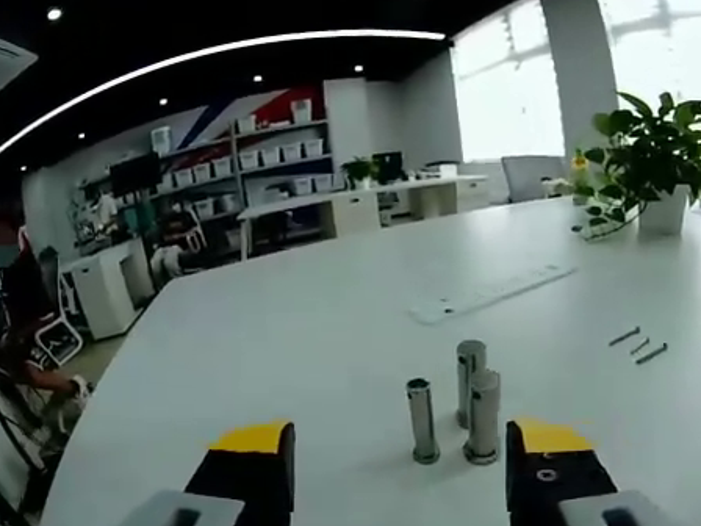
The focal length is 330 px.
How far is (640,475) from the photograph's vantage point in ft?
0.361

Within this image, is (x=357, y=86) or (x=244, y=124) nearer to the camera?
(x=244, y=124)

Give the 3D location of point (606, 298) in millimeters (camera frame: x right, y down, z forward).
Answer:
(329, 43, 333)

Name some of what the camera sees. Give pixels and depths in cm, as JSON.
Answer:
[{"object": "curved strip lamp", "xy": [343, 33], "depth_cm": 329.7}]

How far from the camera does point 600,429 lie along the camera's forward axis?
16.0 centimetres

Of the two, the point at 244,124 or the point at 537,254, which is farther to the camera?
the point at 244,124

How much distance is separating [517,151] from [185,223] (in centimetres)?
429.1

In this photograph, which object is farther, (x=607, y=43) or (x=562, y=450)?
(x=607, y=43)

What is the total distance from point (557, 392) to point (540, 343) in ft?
0.256

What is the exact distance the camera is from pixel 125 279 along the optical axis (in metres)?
3.086

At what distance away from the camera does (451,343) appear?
322 mm

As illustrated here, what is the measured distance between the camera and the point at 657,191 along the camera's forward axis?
0.496m

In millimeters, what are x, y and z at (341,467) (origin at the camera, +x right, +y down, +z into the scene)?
(-10, 138, 194)

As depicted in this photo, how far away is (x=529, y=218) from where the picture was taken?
2.812 ft

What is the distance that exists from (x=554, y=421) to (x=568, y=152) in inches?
120.11

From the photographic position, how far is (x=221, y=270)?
827 mm

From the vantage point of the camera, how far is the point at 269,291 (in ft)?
1.911

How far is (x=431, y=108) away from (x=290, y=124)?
2.273 m
